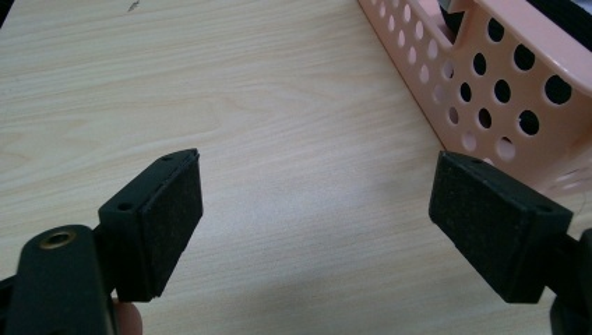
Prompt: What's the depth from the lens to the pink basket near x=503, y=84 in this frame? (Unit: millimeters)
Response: 118

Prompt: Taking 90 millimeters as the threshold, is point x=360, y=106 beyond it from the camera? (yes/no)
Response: Yes

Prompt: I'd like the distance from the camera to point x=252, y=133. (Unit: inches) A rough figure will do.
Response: 7

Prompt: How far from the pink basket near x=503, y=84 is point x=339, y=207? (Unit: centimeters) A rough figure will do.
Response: 9

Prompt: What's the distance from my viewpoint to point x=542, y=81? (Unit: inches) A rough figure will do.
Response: 4

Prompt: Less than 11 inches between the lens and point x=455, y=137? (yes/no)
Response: Yes

